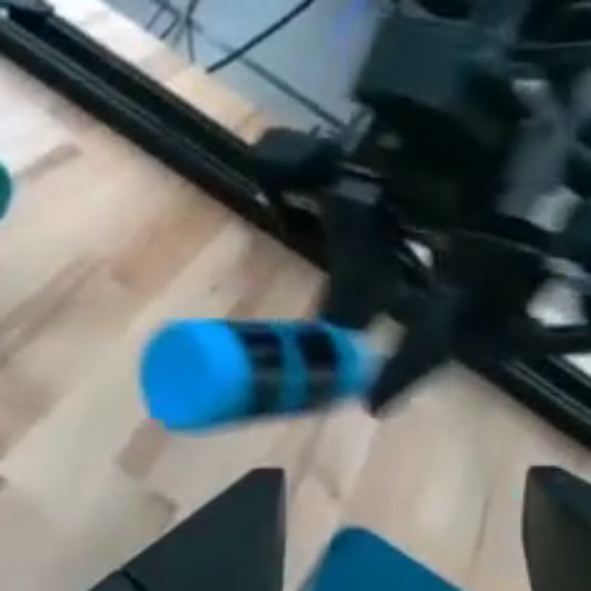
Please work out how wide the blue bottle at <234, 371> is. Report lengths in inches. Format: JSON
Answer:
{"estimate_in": 1.2}
